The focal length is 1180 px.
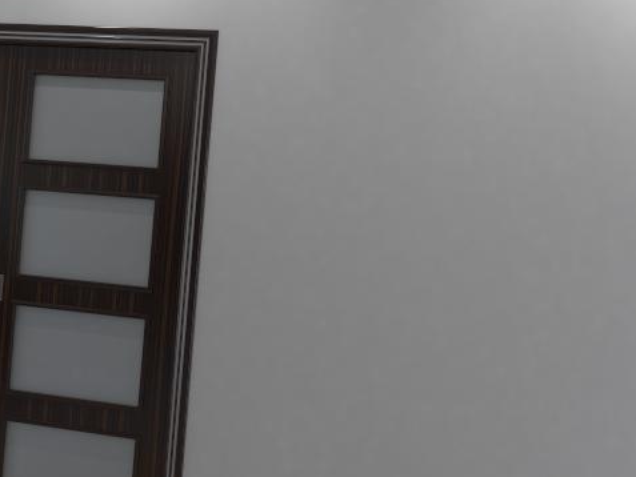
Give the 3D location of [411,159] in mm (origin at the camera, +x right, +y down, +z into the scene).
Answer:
(321, -278, 4177)

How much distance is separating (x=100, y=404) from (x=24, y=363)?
0.36m

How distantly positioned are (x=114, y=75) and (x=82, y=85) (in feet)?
0.48

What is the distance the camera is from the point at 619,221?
13.3 feet

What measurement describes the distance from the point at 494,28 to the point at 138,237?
4.90 ft

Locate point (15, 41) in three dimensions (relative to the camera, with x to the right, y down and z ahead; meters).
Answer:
(-1.17, -0.76, 4.47)

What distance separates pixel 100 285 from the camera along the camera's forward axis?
14.5 feet

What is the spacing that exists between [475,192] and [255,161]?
79 centimetres

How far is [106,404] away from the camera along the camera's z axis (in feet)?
14.5

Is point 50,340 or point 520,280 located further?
point 50,340

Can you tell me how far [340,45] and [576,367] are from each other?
53.7 inches

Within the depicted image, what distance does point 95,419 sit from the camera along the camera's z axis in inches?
174

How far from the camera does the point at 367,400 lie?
4.21 metres

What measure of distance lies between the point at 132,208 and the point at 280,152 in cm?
62

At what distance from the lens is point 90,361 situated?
4.45 metres

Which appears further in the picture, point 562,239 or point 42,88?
point 42,88

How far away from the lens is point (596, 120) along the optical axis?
4.06m

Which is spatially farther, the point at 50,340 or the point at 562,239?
the point at 50,340

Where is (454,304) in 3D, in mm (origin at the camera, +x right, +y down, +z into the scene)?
(461, 225, 4148)

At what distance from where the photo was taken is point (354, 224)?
4.22m

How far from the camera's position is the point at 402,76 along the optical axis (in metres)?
4.18
